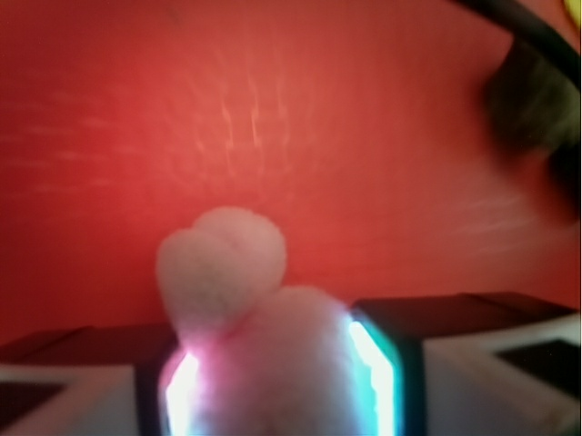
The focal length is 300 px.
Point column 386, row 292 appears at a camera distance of 0.104 metres.
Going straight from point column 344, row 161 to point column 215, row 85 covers 0.046 metres.
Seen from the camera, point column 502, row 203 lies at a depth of 0.109 metres.
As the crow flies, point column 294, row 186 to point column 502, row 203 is 0.082 metres.
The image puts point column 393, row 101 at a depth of 0.099 metres.
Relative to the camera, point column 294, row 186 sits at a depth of 0.095 metres.
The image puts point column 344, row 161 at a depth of 0.097 metres.
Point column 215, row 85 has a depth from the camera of 0.089 metres.
